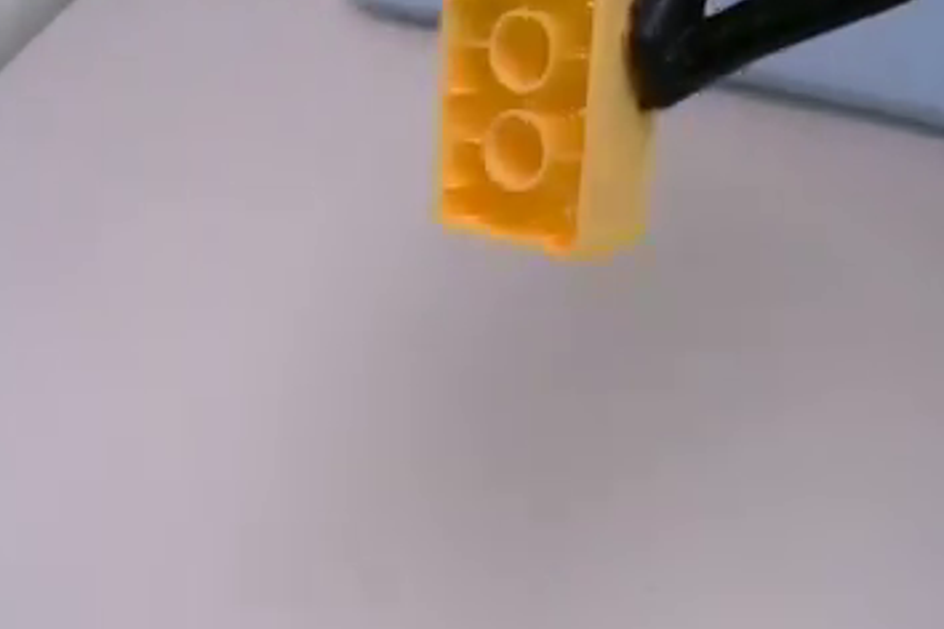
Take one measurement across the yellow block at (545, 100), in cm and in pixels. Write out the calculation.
True span ≈ 3.1 cm
Edge pixels: (442, 98), (637, 102)
Apparent span = √((637 - 442)² + (102 - 98)²) = 195 px
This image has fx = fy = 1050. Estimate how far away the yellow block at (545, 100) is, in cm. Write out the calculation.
Distance = focal length × true span / apparent span = 1050 × 3.1 / 195 = 16.7 cm
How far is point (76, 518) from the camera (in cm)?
35.9
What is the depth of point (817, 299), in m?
0.424
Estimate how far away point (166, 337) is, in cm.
41.1
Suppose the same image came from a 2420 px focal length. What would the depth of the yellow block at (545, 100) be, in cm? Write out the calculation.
Distance = focal length × true span / apparent span = 2420 × 3.1 / 195 = 38.5 cm
